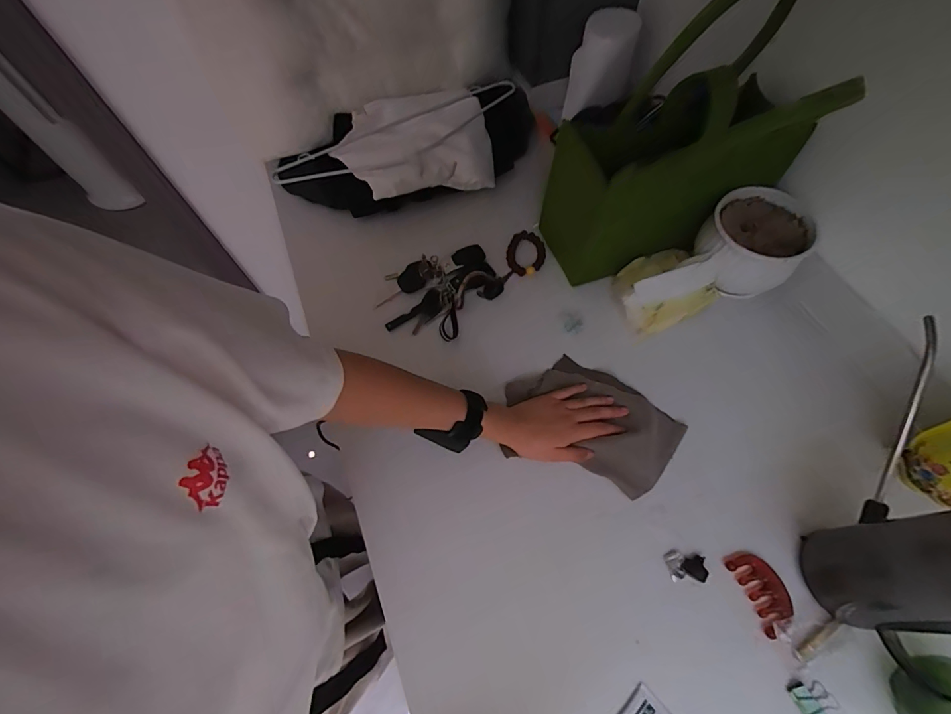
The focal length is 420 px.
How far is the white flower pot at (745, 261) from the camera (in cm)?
59.9
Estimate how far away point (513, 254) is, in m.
0.677
